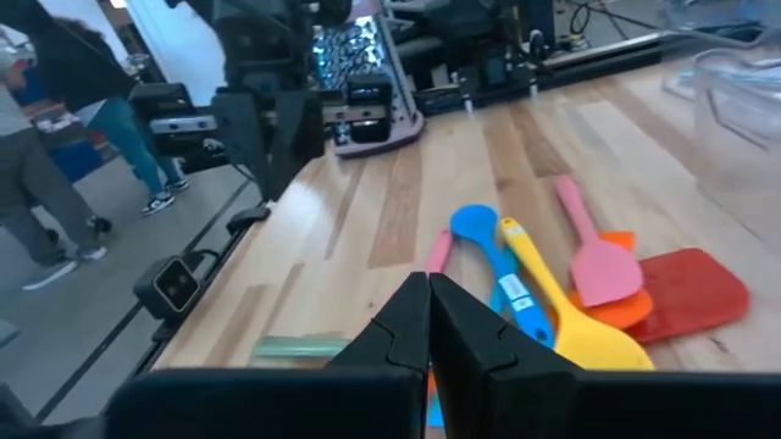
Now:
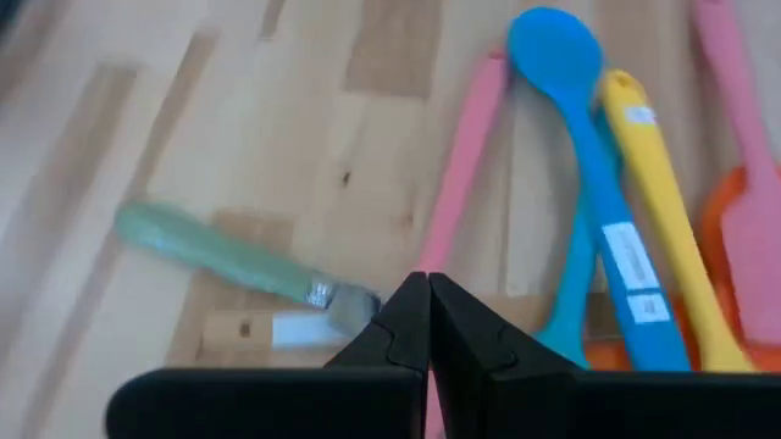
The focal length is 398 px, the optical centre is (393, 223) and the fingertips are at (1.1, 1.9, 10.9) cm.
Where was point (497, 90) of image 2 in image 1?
[446, 246]
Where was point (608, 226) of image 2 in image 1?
[501, 279]
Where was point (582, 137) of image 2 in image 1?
[491, 252]
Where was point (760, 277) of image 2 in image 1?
[589, 279]
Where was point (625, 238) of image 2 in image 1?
[509, 280]
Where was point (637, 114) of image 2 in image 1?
[514, 230]
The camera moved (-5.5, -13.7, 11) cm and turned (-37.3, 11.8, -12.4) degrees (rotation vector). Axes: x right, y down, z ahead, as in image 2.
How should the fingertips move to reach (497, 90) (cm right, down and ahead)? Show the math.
Match in image 1: (446, 246)
Lens distortion: small
With the camera's turn undone = (446, 246) rotated by (37.3, -11.8, 12.4) degrees = (389, -39)
Disparity in y = -39 - 90 = -129 px
Pixels from centre = -39 - 223 = -262 px
Depth = (focal length * move down - pixels from centre * move ahead) / disparity = (398 * (-13.7) - (-262) * 11) / (-129) = (-5452.6 - (-2882)) / (-129) = -2570.6 / (-129) = 19.9 cm
Right of the camera = (x - centre x) * depth / focal length = (497 - 393) * 19.9 / 398 = 5.2 cm
Down from the camera = (y - centre y) * depth / focal length = (90 - 223) * 19.9 / 398 = -6.6 cm
From the fingertips = (right, down, depth) - fingertips = (5.2, -6.6, 19.9) - (1.1, 1.9, 10.9) = (4.1, -8.5, 9.0) cm
Would closing now pinch that exact spot? no
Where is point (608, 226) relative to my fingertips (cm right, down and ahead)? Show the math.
Match in image 1: (501, 279)
Lens distortion: small
With the camera's turn undone = (501, 279) rotated by (37.3, -11.8, 12.4) degrees = (437, 20)
Disparity in y = 20 - 226 = -206 px
Pixels from centre = 20 - 223 = -203 px
Depth = (focal length * move down - pixels from centre * move ahead) / disparity = (398 * (-13.7) - (-203) * 11) / (-206) = (-5452.6 - (-2233)) / (-206) = -3219.6 / (-206) = 15.6 cm
Right of the camera = (x - centre x) * depth / focal length = (608 - 393) * 15.6 / 398 = 8.4 cm
Down from the camera = (y - centre y) * depth / focal length = (226 - 223) * 15.6 / 398 = 0.1 cm
From the fingertips = (right, down, depth) - fingertips = (8.4, 0.1, 15.6) - (1.1, 1.9, 10.9) = (7.3, -1.8, 4.7) cm
Would closing now pinch that exact spot? no
